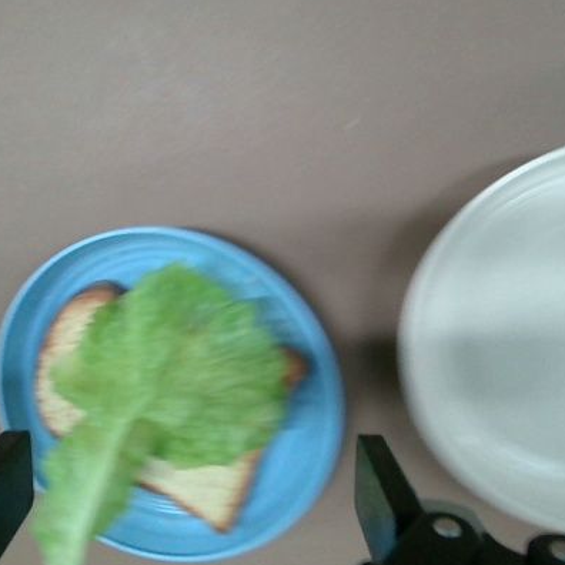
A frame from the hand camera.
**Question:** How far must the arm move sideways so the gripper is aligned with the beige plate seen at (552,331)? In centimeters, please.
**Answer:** right: 17.1

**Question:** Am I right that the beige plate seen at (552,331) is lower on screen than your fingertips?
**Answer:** No

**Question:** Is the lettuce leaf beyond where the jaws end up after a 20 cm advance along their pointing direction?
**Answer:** No

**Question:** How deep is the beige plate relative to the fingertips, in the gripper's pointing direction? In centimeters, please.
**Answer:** 11.1

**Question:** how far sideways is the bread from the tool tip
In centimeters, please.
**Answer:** left: 1.3

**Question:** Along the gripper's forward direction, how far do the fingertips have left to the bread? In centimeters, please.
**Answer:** 13.4

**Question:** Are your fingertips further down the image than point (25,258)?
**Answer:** Yes

